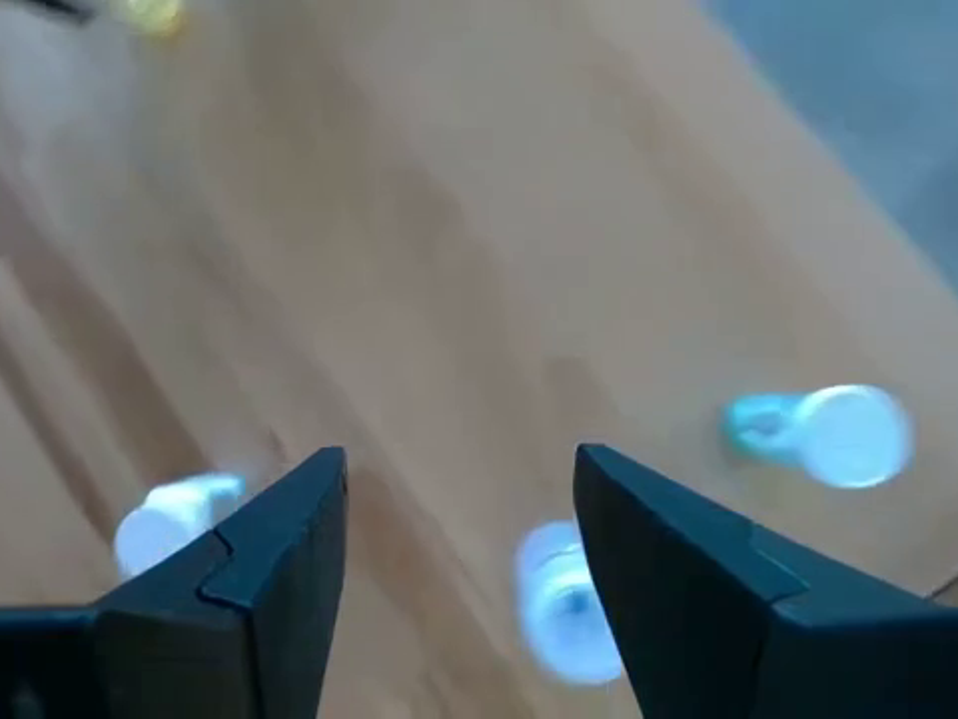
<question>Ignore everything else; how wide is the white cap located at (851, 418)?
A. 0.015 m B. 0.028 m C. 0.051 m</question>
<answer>B</answer>
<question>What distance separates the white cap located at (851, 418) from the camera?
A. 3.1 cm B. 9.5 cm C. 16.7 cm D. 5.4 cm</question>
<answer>C</answer>
